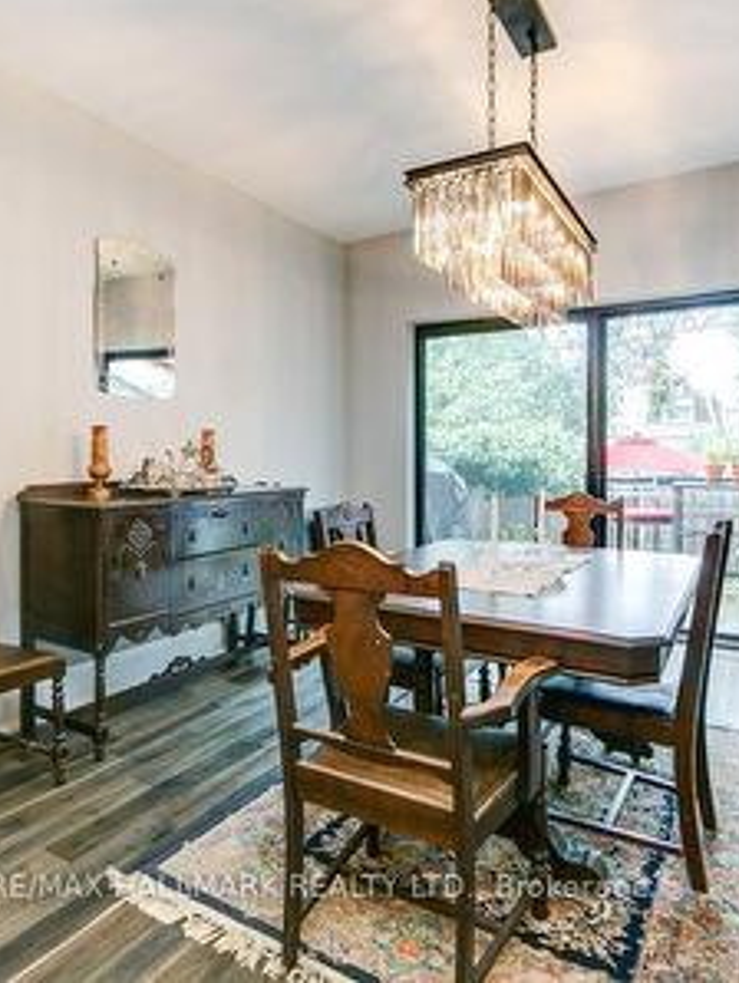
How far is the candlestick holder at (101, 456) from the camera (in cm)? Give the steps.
Opposite edges: (99, 423), (99, 498)
Actual size ~ 33.2 cm
Size in pixels = 498 - 423 = 75 px
Focal length ~ 720 px
Distance = focal length * actual size / size in pixels = 720 * 33.2 / 75 = 318.7 cm
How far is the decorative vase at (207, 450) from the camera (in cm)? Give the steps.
Opposite edges: (206, 427), (208, 474)
Actual size ~ 24.3 cm
Size in pixels = sqrt((208 - 206)**2 + (474 - 427)**2) = 47 px
Distance = focal length * actual size / size in pixels = 720 * 24.3 / 47 = 372.3 cm
